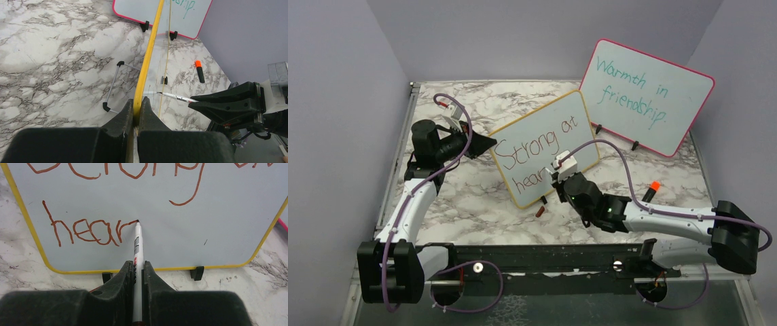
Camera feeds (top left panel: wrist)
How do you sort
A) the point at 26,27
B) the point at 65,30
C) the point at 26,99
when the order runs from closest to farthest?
the point at 26,99, the point at 26,27, the point at 65,30

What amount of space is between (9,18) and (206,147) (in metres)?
0.449

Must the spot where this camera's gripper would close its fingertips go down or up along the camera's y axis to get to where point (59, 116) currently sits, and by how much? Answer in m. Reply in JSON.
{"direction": "down", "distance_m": 0.049}

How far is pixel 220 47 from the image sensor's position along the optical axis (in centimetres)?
78.1

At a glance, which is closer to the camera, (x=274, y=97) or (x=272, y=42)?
(x=274, y=97)

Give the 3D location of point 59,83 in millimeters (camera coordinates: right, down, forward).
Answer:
(-189, 1, 319)

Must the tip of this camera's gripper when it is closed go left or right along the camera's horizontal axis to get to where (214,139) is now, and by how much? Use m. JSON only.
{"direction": "right", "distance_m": 0.023}

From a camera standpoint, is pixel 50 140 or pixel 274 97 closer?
pixel 50 140

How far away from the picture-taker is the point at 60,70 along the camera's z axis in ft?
1.091

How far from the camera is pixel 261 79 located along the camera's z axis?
0.726m

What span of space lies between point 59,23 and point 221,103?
1.413 ft

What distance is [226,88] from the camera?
2.430 feet

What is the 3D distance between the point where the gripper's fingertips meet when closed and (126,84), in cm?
27.2

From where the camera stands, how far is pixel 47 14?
0.368 metres

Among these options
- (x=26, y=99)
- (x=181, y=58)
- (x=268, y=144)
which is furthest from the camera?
(x=268, y=144)

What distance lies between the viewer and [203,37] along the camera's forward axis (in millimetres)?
811

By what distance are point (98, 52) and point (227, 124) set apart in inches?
14.28

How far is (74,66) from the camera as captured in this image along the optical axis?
35.4 cm

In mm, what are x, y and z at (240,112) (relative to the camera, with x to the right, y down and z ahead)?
(169, 51, 259)

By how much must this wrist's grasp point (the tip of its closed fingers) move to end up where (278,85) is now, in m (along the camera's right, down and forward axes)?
(0.199, -0.015, 0.060)

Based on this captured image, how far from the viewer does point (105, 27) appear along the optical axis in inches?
18.05

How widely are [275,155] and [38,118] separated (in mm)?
1000

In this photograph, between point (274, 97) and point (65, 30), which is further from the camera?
point (65, 30)

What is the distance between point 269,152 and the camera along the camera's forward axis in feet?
2.285

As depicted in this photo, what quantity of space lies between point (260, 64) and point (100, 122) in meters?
0.773

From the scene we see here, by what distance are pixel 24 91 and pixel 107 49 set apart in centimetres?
22.6

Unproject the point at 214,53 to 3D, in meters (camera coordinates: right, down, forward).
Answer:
(0.381, -0.166, 0.813)
